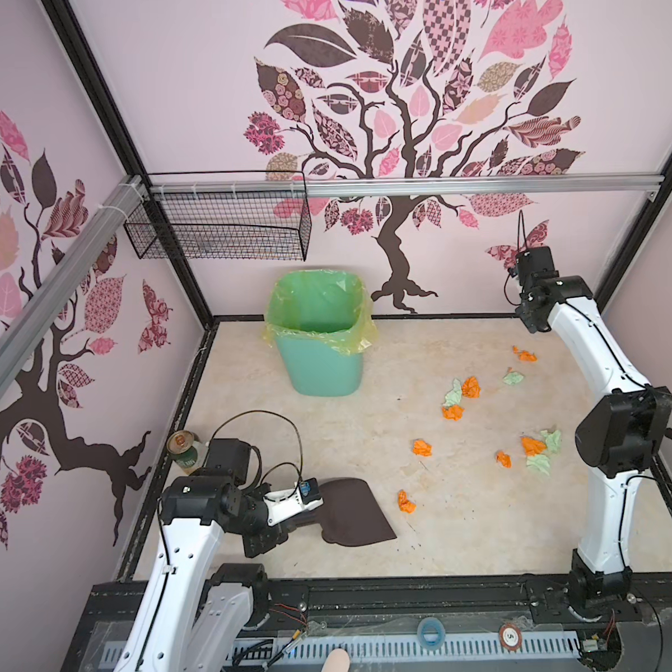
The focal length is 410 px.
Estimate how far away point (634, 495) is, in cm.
60.4
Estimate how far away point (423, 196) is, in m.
0.990
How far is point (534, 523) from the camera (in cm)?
85.7
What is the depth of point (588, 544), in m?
0.665
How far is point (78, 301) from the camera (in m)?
0.747
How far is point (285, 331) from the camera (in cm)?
84.1
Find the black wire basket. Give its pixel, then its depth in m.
(275, 225), 0.819 m
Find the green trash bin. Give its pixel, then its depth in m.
(320, 320), 1.029 m
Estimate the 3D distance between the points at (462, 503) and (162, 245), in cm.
96.4
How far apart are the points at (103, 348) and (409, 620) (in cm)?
79.3
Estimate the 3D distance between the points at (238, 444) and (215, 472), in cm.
5.3
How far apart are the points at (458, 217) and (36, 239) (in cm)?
86.1
